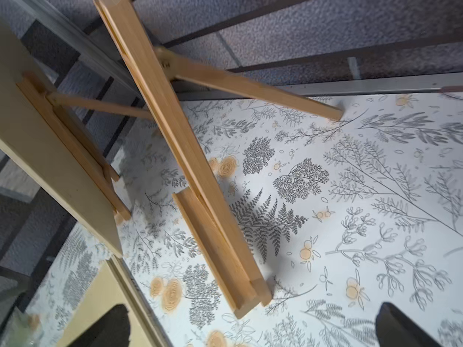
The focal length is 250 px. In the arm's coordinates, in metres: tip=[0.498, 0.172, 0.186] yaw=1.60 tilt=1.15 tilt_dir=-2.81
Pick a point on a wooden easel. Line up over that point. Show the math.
Wooden easel: at (154, 66)
Where the gripper would land: (362, 340)
Gap right in the image ≈ -0.040 m
Gap up in the image ≈ 0.124 m
Image right, in the arm's axes = (cos(yaw), sin(yaw)) = (cos(1.60), sin(1.60)) = (-0.029, 1.000)
Image up, in the arm's axes = (-sin(yaw), cos(yaw)) = (-1.000, -0.029)
Move = gap right * image right + gap up * image up = -0.040 * (-0.029, 1.000) + 0.124 * (-1.000, -0.029) = (-0.123, -0.044) m
Goal = tip + move = (0.498, 0.172) + (-0.123, -0.044) = (0.375, 0.128) m
Length of the move = sqrt((-0.123)^2 + (-0.044)^2) = 0.131 m
Already lined up (within 0.02 m)? 0.131 >= 0.02, so no
